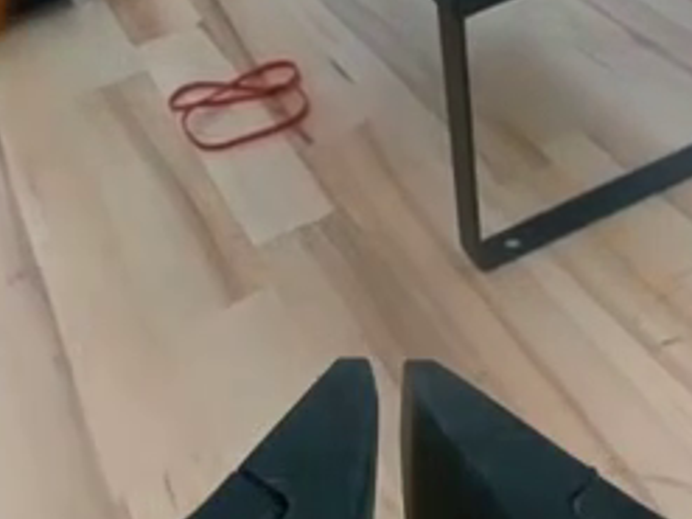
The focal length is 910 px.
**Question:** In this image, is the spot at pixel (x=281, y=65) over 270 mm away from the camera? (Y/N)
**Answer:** Y

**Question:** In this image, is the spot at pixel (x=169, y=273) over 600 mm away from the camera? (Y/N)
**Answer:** N

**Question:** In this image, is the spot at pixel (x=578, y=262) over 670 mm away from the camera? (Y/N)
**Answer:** N

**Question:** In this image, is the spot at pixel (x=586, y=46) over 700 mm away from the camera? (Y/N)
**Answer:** N

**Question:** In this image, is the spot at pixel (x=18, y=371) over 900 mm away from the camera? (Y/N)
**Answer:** N

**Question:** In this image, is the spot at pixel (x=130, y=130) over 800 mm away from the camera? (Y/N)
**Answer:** N

